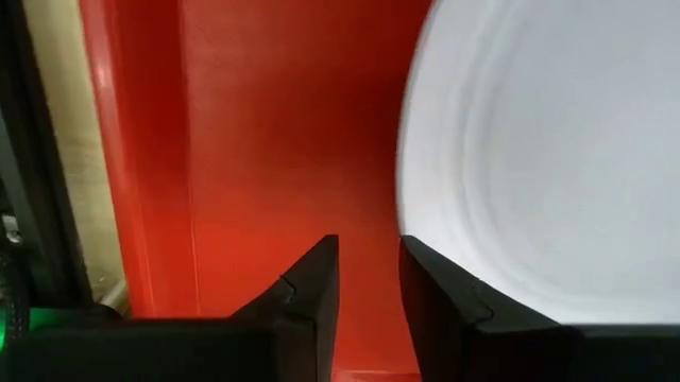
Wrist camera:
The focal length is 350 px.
Figure out whether the spot at column 258, row 274 or the spot at column 332, row 68 is nearer the camera. Answer in a sentence. -> The spot at column 332, row 68 is nearer the lens.
Figure out whether the spot at column 222, row 58 or the spot at column 567, row 175 is nearer the camera. Answer in a sentence. -> The spot at column 222, row 58 is nearer the lens.
What is the depth value of the spot at column 662, row 100? Tell me briefly. -> Somewhere near 13.4 centimetres.
